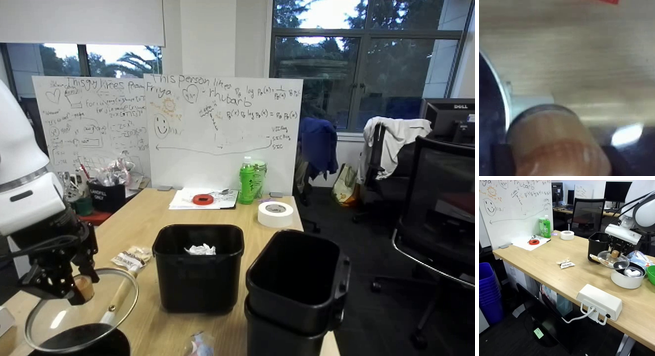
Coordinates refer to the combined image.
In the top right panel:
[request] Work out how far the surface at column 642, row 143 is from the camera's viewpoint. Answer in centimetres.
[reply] 21.5cm
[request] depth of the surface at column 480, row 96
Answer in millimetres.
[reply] 188mm
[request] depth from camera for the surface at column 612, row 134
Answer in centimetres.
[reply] 21.1cm
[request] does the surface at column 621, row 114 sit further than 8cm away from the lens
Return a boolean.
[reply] true
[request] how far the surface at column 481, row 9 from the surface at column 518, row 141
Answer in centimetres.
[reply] 14.8cm
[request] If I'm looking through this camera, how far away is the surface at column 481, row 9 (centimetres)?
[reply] 27.9cm
